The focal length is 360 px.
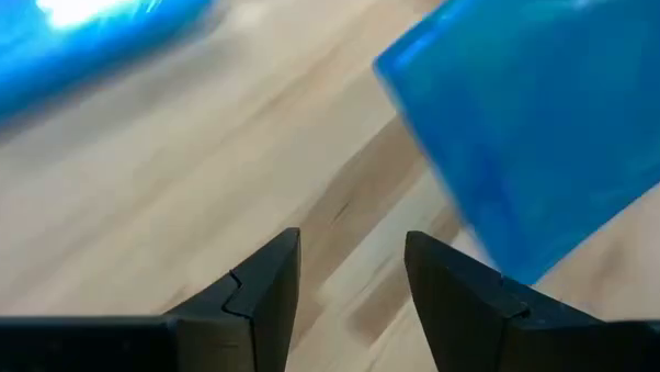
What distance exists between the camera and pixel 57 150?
0.220 metres

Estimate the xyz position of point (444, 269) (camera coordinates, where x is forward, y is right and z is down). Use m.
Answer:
(0.080, 0.026, 0.019)

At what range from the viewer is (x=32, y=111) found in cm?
22.5

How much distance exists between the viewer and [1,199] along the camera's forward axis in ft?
0.669

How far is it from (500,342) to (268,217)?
180 millimetres

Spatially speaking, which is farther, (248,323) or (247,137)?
(247,137)

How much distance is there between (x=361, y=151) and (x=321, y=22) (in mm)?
122

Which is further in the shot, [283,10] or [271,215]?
[283,10]

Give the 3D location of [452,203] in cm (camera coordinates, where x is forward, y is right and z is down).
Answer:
(25.2, 8.7, 1.3)

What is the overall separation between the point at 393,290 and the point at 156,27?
241mm

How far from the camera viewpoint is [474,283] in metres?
0.071

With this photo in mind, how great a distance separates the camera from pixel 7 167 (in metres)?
0.211

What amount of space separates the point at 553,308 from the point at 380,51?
0.268 m

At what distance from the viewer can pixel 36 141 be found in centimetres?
22.0

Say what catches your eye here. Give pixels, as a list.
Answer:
- blue case [545,117]

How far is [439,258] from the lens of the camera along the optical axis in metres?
0.085

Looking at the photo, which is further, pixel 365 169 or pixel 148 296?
pixel 365 169

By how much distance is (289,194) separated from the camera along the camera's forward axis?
0.770ft
